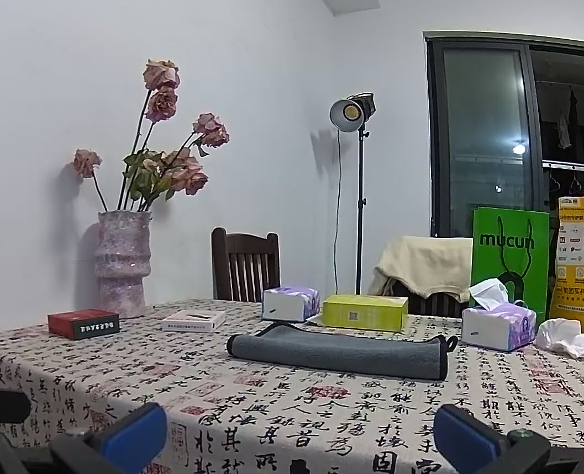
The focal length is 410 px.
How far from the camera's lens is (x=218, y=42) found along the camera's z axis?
4.598 ft

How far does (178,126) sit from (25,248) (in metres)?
0.637

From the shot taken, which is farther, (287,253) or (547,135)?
(547,135)

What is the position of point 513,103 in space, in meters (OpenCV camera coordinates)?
(1.352, -0.895, 2.218)

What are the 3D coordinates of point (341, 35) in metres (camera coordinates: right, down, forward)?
(0.318, -1.391, 2.553)

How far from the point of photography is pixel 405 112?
93.36 inches

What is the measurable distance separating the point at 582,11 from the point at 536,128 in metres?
1.023

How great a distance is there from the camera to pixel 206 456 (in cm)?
32.2

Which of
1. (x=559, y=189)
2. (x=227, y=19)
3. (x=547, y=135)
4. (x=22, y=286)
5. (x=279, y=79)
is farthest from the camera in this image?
(x=547, y=135)

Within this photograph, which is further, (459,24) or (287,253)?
(459,24)

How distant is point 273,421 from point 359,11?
285.2cm

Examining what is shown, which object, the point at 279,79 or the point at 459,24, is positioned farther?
the point at 459,24

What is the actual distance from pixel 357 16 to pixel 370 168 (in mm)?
1145

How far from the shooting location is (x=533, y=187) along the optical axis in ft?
6.969

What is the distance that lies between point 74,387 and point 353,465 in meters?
0.327

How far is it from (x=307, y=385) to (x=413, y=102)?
2287 millimetres

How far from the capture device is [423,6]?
2.367 meters

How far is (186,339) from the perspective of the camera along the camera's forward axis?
678mm

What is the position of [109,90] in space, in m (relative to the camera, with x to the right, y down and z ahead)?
(-0.469, -0.399, 0.951)

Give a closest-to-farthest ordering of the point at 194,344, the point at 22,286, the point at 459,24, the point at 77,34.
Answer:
the point at 194,344 → the point at 22,286 → the point at 77,34 → the point at 459,24

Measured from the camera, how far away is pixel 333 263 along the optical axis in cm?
225.6

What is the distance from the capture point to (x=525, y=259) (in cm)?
79.6

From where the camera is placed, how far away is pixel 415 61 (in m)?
2.374
